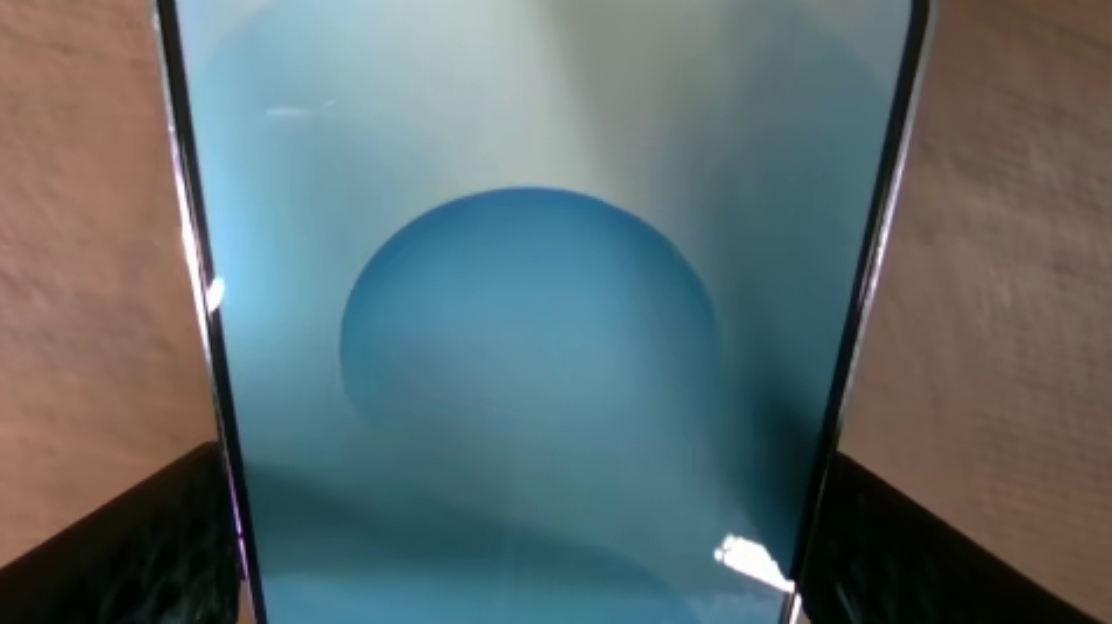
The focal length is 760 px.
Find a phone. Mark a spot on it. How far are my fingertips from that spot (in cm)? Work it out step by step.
Where the fingertips would meet: pixel (521, 487), depth ~ 9.5 cm
Phone: pixel (540, 111), depth ~ 6.8 cm
Ahead = object depth - fingertip depth = 6.8 - 9.5 = -2.7 cm
Right of the fingertips ~ 0.2 cm
Down from the fingertips ~ -4.3 cm
Distance = sqrt(ahead**2 + right**2 + down**2) = sqrt((-2.7)**2 + 0.2**2 + (-4.3)**2) = 5.1 cm
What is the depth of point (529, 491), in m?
0.084
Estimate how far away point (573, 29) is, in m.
0.065
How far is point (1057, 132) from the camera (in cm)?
9.0
